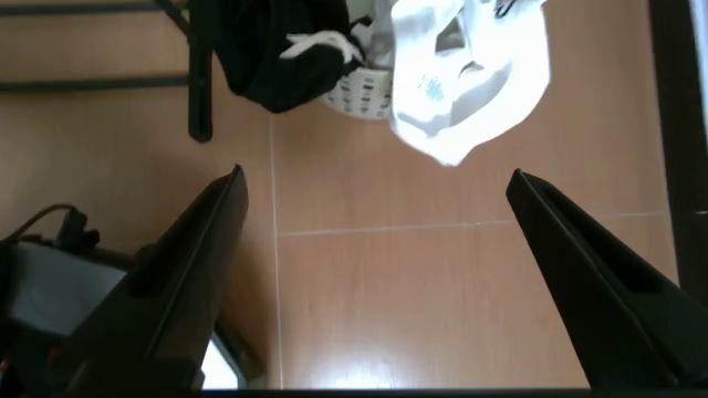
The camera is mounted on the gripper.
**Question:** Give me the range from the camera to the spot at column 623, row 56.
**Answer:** 0.790 meters

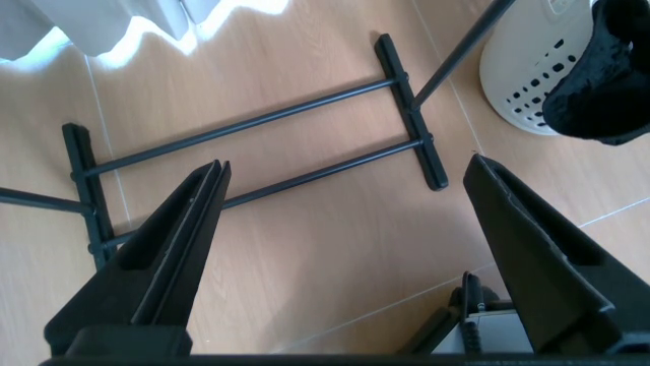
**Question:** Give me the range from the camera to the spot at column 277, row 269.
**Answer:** 0.739 meters

